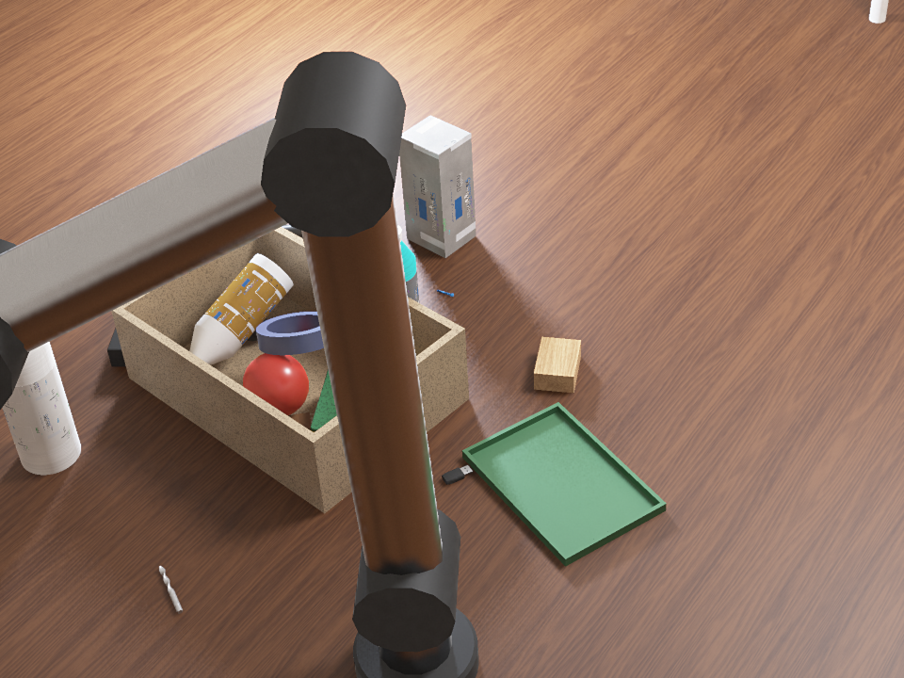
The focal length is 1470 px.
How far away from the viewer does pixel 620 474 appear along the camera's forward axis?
5.857 ft

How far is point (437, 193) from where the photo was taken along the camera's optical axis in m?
2.061

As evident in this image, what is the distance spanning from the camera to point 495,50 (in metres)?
2.574

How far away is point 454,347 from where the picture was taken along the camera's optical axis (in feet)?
5.988

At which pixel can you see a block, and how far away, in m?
(557, 364), 1.903 m

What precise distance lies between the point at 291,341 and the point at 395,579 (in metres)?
0.469

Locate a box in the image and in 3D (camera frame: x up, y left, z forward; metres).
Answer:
[438, 185], at (0.214, 0.019, 2.050)

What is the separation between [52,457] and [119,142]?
0.753m

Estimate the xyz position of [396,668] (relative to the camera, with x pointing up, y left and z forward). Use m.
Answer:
(-0.345, 0.058, 1.539)

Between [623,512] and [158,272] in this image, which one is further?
[623,512]

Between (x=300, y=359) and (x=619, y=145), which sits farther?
(x=619, y=145)

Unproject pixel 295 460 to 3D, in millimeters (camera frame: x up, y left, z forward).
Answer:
(-144, 186, 1744)

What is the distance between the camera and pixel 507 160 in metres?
2.313

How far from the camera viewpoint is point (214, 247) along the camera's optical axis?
114.0 centimetres

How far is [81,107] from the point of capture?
98.35 inches

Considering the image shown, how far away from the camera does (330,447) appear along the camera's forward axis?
1.717 meters

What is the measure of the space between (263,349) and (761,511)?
639 millimetres

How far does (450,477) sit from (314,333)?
24.5 cm

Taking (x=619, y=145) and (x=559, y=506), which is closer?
(x=559, y=506)
